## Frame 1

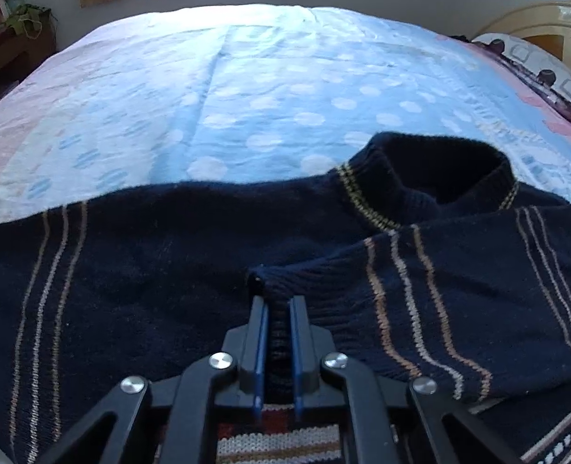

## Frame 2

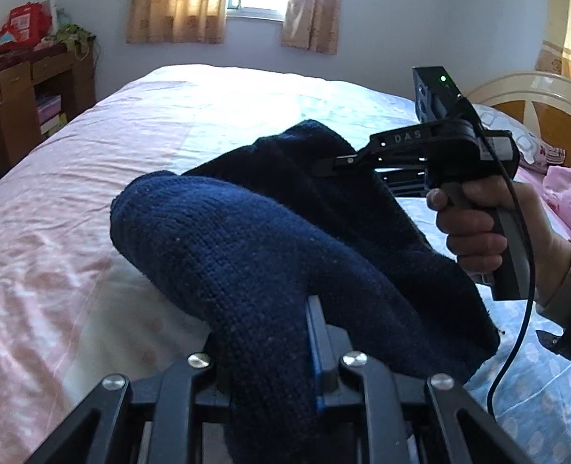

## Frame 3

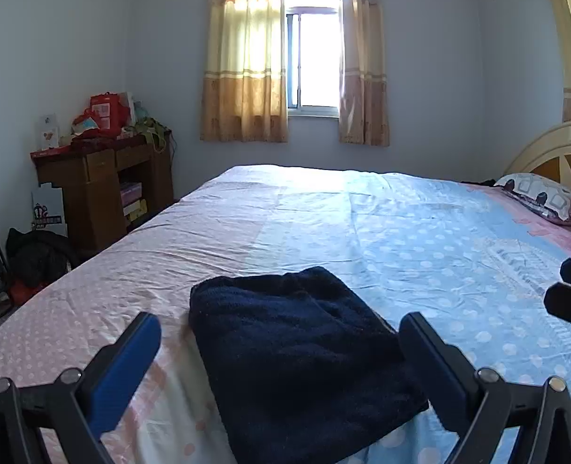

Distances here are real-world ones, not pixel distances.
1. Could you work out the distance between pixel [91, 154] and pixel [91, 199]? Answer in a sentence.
My estimate is 0.292 m.
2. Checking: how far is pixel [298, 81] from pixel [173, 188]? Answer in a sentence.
It's about 1.480 m.
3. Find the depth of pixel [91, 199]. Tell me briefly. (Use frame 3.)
1.522 m.
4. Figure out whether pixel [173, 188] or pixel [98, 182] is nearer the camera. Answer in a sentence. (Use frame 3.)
Pixel [98, 182] is in front.
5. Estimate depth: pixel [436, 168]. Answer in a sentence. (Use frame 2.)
The camera is 0.178 m from pixel [436, 168].
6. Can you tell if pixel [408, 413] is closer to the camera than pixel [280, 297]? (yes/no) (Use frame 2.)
Yes.
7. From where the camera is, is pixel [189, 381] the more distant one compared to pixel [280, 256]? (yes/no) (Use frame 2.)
No.
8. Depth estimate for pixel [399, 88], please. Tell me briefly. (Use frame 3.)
1.951 m, roughly.
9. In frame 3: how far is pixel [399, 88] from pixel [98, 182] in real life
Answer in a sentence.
I'd say 2.302 m.
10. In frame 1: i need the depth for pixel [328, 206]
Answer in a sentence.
That's 0.179 m.
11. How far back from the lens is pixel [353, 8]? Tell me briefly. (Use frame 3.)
Somewhere near 1.714 m.
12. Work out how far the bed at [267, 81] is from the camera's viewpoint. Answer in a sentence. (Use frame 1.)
I'd say 0.322 m.
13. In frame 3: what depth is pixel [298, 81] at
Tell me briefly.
2.127 m, roughly.
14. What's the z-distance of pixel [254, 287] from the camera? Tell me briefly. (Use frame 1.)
Roughly 0.140 m.
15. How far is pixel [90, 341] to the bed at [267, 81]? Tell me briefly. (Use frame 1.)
Around 0.328 m, point to point.
